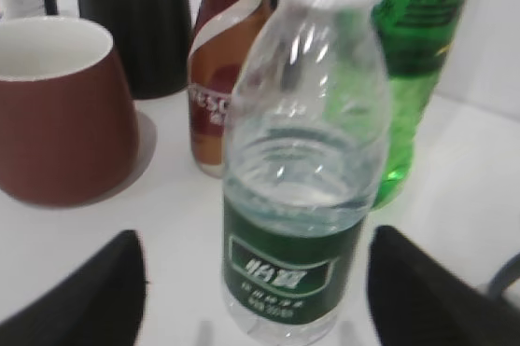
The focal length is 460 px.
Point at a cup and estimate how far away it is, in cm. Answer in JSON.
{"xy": [49, 114], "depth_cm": 22.6}
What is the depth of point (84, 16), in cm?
34.6
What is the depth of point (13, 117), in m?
0.222
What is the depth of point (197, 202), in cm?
26.2
